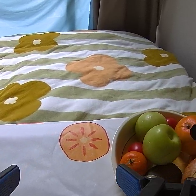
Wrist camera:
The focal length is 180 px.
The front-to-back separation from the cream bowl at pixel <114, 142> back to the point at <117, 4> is 40.0 inches.
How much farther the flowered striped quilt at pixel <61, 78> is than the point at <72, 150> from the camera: 18.7 inches.
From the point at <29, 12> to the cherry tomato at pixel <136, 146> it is 55.8 inches.
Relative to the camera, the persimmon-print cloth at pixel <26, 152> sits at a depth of 10.6 inches.
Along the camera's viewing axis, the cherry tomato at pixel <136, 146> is 10.4 inches out.
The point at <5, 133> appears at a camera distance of 11.6 inches.
